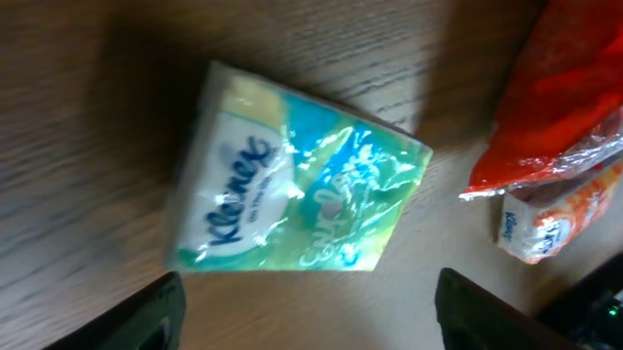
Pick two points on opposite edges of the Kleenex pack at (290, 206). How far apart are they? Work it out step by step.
Real span ≈ 5.1 cm
Opposite edges: (270, 270), (323, 103)
Span in the image = √((323 - 270)² + (270 - 103)²) = 175 px
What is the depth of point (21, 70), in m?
0.070
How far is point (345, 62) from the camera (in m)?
0.105
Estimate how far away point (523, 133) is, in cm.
12.7
